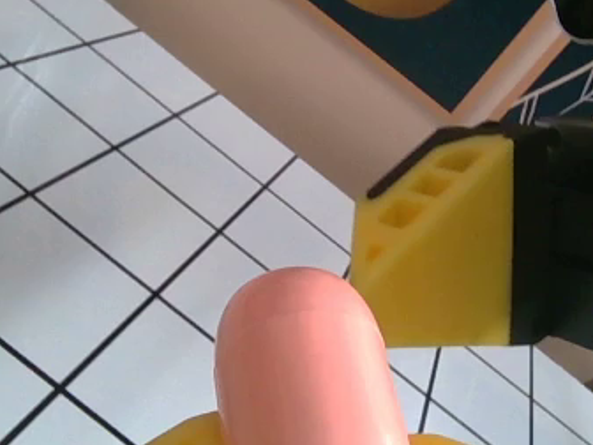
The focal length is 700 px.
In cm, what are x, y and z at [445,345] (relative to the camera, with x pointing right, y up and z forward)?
(3.7, -3.0, 17.2)

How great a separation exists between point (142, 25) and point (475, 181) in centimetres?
67.4

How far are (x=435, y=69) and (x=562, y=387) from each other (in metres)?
0.33

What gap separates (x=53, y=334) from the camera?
14.63 inches

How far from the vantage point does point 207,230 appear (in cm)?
51.7

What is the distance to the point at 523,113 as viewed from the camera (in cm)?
68.7

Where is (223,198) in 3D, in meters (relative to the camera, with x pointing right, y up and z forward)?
(-0.058, 0.019, 0.560)

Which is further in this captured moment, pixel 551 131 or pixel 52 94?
pixel 52 94

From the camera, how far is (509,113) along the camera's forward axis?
691 mm

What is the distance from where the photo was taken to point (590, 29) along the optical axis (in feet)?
0.50

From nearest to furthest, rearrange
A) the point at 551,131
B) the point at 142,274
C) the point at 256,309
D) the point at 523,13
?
the point at 256,309 < the point at 551,131 < the point at 142,274 < the point at 523,13

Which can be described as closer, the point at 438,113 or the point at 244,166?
the point at 244,166

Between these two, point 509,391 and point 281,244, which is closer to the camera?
point 281,244

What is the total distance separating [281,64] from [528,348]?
15.19 inches

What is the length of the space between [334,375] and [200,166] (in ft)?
1.67

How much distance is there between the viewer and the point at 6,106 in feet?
1.59

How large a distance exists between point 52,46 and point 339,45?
0.29m

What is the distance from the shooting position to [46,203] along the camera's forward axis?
0.44m

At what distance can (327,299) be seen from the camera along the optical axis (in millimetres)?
83

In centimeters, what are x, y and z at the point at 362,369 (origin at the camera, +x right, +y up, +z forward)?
(0.7, -1.6, 7.8)

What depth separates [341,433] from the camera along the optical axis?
0.233 feet

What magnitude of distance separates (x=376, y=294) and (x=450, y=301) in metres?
0.03

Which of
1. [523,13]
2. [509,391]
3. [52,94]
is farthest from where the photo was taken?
[523,13]
